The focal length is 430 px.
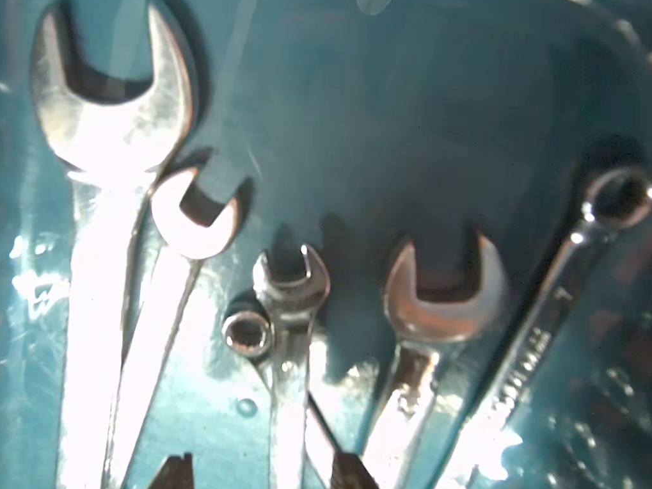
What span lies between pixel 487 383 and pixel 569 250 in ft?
0.113

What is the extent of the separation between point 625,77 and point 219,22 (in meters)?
0.078

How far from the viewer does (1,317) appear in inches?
3.95

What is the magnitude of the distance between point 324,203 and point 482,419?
0.065 meters

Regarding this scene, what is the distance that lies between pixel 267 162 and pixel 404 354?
5.4 centimetres

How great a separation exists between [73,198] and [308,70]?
2.32 inches

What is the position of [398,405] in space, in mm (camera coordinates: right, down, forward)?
(17, 38, 115)

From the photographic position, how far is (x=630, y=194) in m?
0.096

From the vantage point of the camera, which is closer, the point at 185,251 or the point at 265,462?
the point at 185,251

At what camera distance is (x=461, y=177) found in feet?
0.316

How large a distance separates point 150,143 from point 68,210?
0.091ft

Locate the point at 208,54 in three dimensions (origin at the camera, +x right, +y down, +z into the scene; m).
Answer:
(-0.025, -0.037, 0.086)

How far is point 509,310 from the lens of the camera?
0.105m

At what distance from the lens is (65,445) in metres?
0.114

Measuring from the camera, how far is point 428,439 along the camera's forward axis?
0.119 metres

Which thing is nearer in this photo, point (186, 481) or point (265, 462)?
point (186, 481)

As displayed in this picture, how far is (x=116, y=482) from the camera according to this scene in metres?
0.122

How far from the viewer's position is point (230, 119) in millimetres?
90

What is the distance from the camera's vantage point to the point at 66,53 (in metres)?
0.082

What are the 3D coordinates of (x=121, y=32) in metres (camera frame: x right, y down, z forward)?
(-0.042, -0.041, 0.083)
